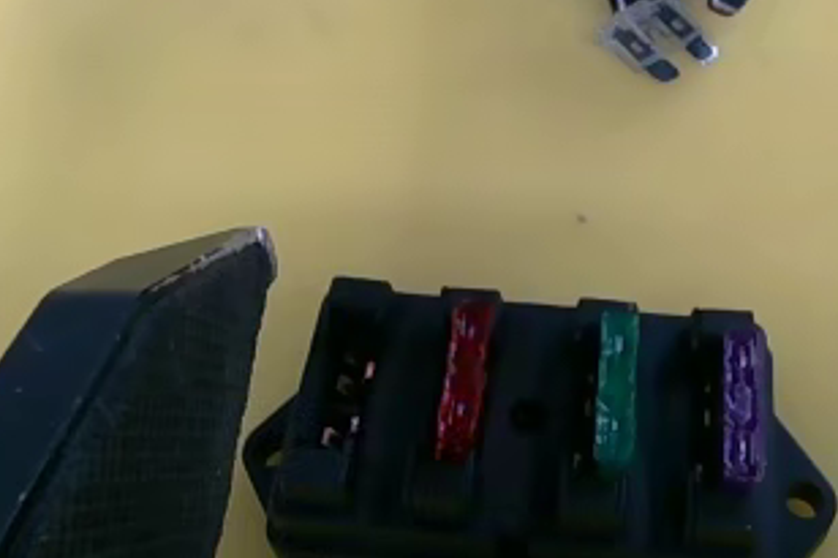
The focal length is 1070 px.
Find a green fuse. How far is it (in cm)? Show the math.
Location: (610, 379)
Opposite edges: (613, 472), (618, 309)
Span in the image = sqrt((618 - 613)^2 + (472 - 309)^2) = 163 px
Actual span: about 2.0 cm
Depth = focal length * actual span / span in the image = 1070 * 2.0 / 163 = 13.1 cm
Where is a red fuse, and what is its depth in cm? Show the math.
Location: (466, 363)
Opposite edges: (452, 462), (476, 294)
Span in the image = sqrt((476 - 452)^2 + (462 - 294)^2) = 170 px
Actual span: about 2.0 cm
Depth = focal length * actual span / span in the image = 1070 * 2.0 / 170 = 12.6 cm
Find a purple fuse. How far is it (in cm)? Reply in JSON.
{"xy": [738, 398], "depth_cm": 12.1}
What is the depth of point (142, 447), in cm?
7.2
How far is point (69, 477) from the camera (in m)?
0.062
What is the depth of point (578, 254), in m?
0.176
